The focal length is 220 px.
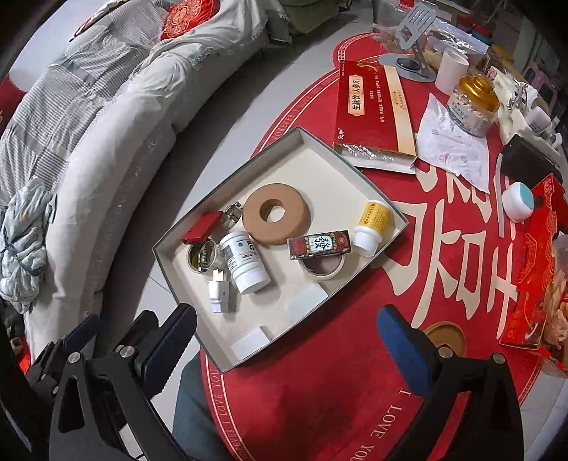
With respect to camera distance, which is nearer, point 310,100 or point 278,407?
point 278,407

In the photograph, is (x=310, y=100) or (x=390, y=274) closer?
(x=390, y=274)

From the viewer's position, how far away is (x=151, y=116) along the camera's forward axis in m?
0.60

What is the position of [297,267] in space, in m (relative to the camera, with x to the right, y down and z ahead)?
(0.013, 0.031, 0.268)

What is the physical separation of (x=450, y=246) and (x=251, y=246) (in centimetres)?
26.7

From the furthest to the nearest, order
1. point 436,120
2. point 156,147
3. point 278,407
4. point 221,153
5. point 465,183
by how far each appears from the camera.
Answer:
1. point 221,153
2. point 156,147
3. point 436,120
4. point 465,183
5. point 278,407

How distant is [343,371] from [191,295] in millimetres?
229

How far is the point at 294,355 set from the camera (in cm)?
24.3

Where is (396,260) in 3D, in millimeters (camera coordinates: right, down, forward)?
(138, 23, 249)

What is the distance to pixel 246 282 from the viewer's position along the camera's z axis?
235 millimetres

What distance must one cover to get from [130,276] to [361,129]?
1076 mm

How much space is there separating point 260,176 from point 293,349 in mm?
244

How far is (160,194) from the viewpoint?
910mm

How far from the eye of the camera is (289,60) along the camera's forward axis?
1053 millimetres

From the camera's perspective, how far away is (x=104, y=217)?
1.919 feet

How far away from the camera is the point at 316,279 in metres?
0.26

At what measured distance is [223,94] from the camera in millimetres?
1029
